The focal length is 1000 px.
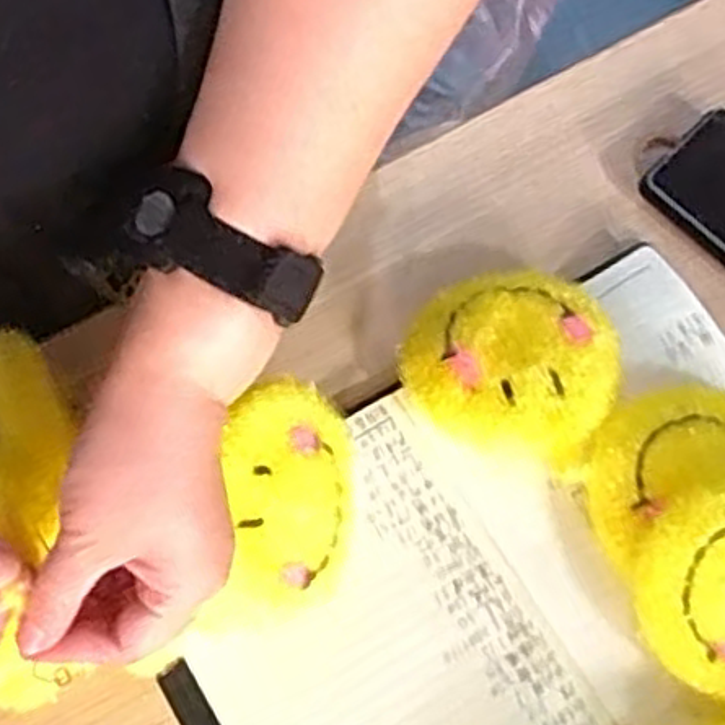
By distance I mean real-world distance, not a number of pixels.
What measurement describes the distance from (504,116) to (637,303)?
0.474ft

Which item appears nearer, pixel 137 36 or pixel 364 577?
pixel 137 36

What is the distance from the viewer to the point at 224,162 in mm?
335

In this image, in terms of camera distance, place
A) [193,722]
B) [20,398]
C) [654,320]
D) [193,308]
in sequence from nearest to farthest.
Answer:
[193,308], [20,398], [193,722], [654,320]

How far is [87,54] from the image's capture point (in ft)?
1.119

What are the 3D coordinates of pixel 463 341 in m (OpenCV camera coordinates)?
(0.052, -0.011, 0.544)

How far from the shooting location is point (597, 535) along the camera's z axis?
533 millimetres

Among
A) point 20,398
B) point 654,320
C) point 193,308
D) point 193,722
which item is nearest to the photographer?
point 193,308

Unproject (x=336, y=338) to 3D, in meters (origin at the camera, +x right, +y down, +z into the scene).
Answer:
(-0.016, -0.014, 0.578)

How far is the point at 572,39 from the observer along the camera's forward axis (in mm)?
1557

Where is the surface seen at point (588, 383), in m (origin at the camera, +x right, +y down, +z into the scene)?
(0.116, 0.011, 0.538)

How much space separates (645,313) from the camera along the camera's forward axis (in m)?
0.586

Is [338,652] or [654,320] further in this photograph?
[654,320]

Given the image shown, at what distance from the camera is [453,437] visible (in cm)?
55.0

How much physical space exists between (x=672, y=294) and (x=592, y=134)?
0.390 ft

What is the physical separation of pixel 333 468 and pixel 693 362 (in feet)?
0.740

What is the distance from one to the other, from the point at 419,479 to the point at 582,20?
1.205 m

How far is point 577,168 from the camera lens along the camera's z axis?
2.075 feet

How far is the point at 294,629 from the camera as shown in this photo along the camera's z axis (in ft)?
1.741

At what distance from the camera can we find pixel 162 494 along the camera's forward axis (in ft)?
1.125

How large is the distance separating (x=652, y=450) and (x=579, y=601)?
0.287ft

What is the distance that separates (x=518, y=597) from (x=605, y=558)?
4.8 cm

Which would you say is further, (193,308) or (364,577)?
(364,577)
